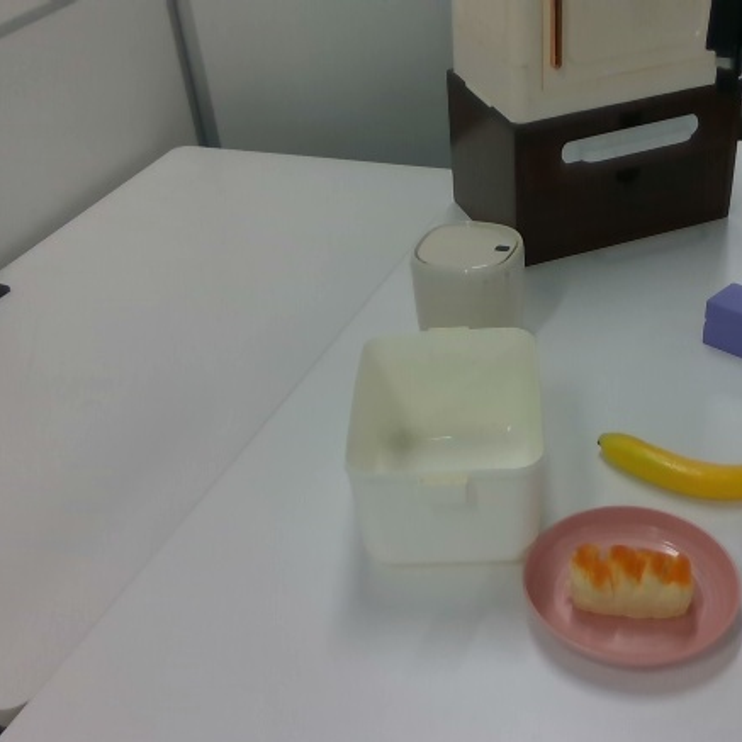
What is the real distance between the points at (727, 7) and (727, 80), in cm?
7.3
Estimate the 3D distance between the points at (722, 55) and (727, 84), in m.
0.04
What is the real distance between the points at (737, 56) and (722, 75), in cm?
2.3
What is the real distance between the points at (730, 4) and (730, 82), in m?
0.08
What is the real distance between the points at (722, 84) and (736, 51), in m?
0.04
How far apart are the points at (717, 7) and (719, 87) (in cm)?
8.1
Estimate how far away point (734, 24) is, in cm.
97.5
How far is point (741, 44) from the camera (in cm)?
100.2
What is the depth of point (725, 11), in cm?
97.5
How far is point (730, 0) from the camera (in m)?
0.97
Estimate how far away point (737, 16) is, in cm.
97.5
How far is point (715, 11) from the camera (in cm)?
98.0
